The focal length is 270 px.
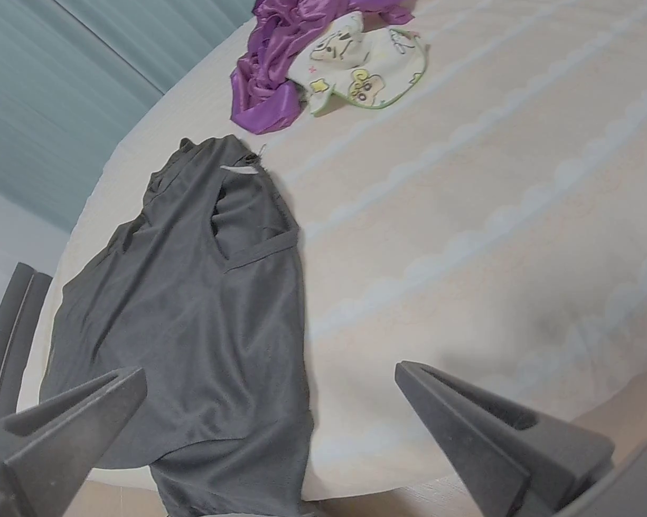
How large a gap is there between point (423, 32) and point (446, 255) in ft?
0.95

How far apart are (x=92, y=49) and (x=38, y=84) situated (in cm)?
45.8

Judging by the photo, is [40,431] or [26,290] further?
[26,290]

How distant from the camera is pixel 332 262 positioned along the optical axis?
200mm

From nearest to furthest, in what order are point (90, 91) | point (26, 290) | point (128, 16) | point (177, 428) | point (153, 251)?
1. point (177, 428)
2. point (153, 251)
3. point (128, 16)
4. point (90, 91)
5. point (26, 290)

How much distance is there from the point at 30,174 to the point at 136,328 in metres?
2.30

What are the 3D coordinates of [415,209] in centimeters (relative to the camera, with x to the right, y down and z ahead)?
(6.4, -3.3, 18.7)

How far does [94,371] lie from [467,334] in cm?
41.2

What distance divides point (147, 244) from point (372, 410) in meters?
0.35

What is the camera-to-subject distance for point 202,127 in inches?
18.39

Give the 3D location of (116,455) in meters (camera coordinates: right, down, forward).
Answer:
(-0.200, 0.214, 0.198)

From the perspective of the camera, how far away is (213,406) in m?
0.17

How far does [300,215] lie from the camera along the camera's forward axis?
0.778 ft

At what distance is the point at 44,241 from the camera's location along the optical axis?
1565 millimetres

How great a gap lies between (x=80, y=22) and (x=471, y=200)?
6.231ft

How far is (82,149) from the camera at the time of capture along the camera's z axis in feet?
4.33

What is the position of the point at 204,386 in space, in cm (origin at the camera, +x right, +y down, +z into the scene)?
(-8.6, 9.9, 18.4)

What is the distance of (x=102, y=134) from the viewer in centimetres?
130.1

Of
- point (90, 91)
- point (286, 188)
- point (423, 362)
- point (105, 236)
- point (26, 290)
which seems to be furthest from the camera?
point (26, 290)

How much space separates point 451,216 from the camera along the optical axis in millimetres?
173

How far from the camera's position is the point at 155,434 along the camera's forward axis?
0.18 meters

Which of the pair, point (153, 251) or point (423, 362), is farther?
point (153, 251)

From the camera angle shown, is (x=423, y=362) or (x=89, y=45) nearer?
(x=423, y=362)
